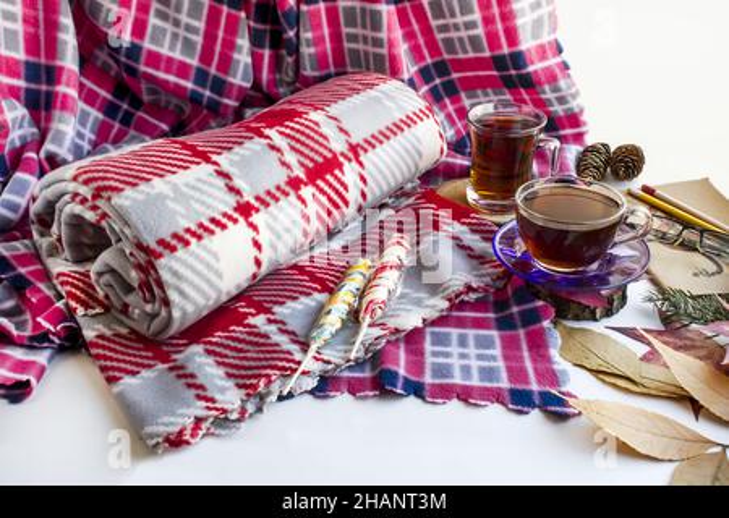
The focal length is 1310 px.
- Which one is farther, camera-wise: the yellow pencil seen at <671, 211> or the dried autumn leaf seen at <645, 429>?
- the yellow pencil
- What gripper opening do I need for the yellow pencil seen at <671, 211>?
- 8 millimeters
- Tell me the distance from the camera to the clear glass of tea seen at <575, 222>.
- 1129 millimeters
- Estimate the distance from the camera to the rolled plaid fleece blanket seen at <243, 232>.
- 1134 millimeters
